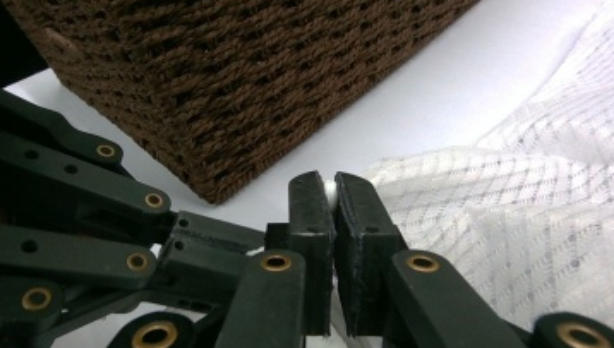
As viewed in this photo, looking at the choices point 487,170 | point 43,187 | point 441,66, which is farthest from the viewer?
point 441,66

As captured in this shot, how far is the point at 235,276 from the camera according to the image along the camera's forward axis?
10.4 cm

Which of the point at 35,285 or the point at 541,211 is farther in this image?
the point at 541,211

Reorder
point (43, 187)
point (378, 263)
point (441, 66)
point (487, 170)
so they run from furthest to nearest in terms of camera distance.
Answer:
point (441, 66) > point (487, 170) > point (43, 187) > point (378, 263)

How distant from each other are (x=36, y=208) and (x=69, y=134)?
0.023m

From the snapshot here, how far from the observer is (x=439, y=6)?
10.58 inches

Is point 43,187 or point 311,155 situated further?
point 311,155

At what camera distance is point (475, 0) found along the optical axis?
309 millimetres

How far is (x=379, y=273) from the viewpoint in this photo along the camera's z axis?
74 mm

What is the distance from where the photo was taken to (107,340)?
0.161 meters

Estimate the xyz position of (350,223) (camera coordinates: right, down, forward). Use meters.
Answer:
(0.009, 0.011, 0.080)

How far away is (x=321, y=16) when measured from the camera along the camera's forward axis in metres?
0.197

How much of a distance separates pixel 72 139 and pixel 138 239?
0.115ft

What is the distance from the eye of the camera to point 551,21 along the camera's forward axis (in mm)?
279

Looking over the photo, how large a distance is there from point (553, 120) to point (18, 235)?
9.41 inches

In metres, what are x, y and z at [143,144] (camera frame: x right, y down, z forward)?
(-0.109, -0.019, 0.245)

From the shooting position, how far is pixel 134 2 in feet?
0.437

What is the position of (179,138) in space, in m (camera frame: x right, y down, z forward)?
(-0.059, -0.017, 0.172)

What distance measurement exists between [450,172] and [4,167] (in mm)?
183

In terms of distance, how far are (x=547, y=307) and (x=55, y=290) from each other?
0.523ft

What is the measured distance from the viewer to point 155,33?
0.470 feet

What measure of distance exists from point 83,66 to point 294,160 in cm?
14.4

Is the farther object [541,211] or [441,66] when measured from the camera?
[441,66]
